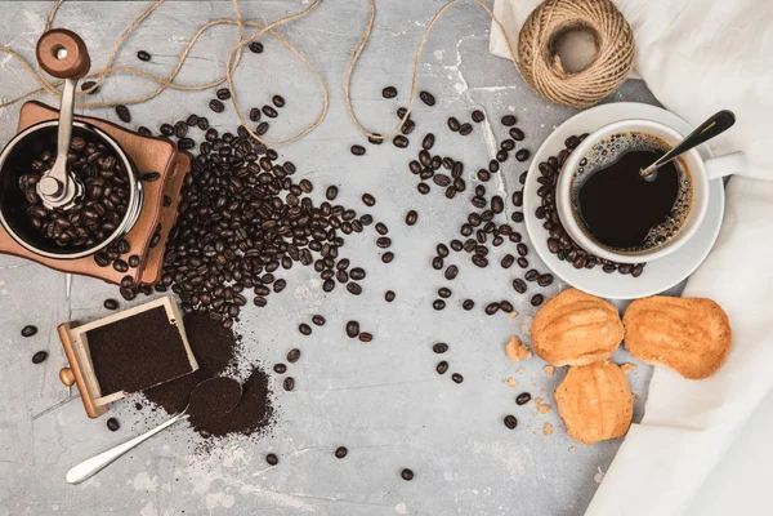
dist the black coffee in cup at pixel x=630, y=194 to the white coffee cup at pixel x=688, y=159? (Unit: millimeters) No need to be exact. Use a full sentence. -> As the crow flies, the black coffee in cup at pixel x=630, y=194 to the white coffee cup at pixel x=688, y=159 is 48mm.
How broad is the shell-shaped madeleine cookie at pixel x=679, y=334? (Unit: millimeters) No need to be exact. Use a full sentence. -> A grasp on the shell-shaped madeleine cookie at pixel x=679, y=334 requires a jaw opening of about 52mm.
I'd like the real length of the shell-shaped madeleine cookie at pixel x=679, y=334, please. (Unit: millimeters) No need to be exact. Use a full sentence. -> Lengthwise, the shell-shaped madeleine cookie at pixel x=679, y=334 comes in at around 80mm.
